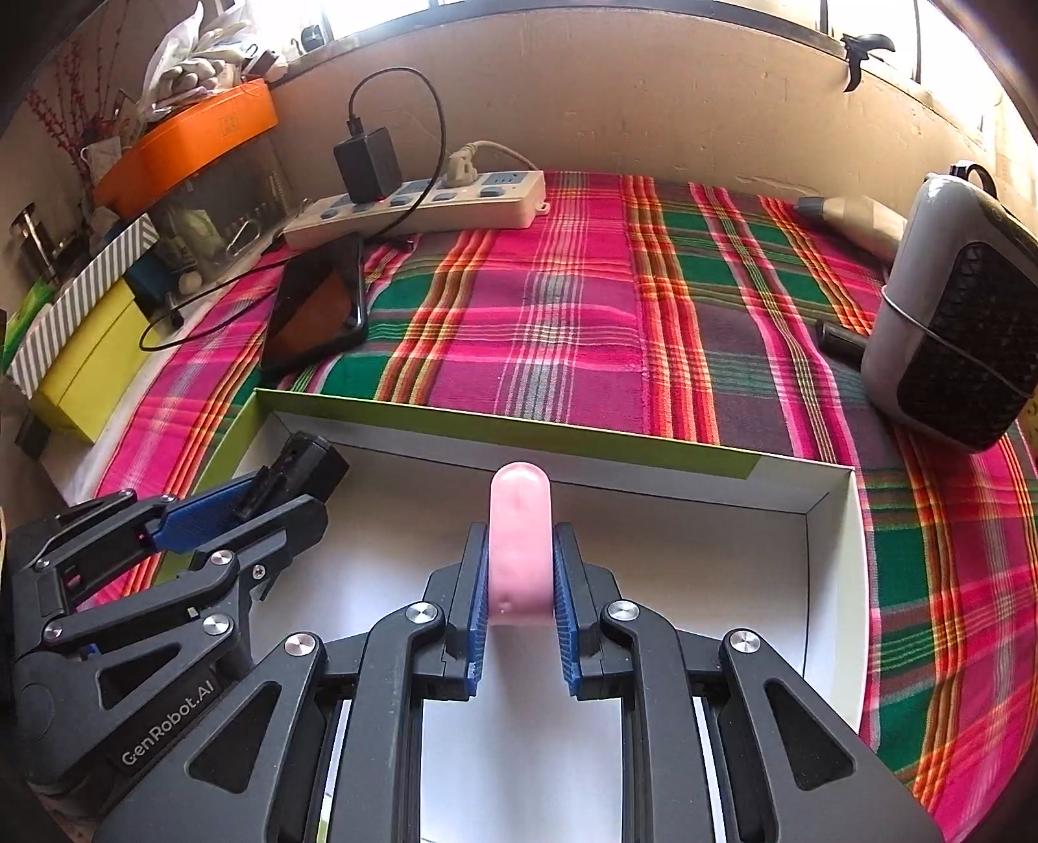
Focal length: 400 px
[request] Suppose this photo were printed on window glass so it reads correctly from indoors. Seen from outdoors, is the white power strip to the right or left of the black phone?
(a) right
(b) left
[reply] (b)
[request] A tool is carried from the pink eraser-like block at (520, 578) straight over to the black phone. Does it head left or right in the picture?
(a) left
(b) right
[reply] (a)
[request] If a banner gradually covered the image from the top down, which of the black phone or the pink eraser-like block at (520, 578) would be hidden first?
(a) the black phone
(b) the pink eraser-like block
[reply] (a)
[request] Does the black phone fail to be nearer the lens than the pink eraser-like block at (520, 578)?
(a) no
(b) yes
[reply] (b)
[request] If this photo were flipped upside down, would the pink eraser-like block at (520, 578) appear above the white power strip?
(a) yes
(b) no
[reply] (a)
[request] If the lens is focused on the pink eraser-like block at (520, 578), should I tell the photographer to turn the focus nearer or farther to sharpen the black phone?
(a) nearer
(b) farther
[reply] (b)
